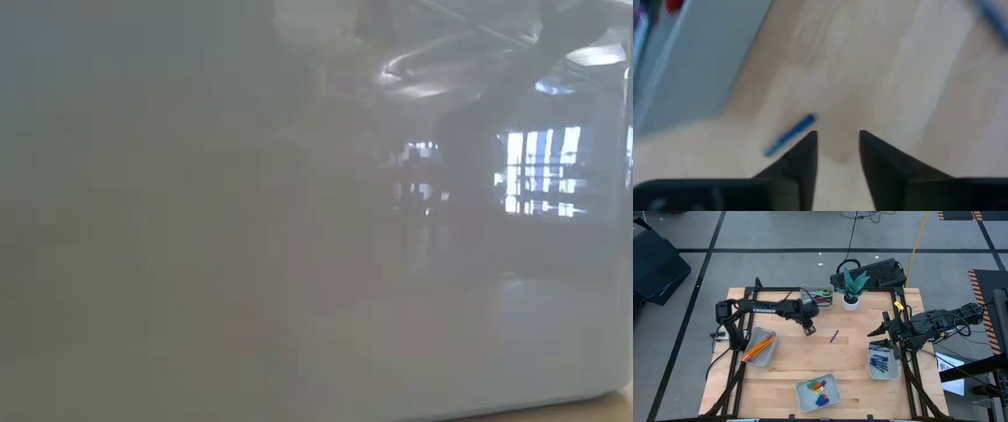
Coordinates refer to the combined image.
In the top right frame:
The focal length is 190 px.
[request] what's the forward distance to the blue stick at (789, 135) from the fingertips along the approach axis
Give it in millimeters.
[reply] 51
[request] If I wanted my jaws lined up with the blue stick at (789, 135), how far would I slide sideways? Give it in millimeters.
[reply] left by 39
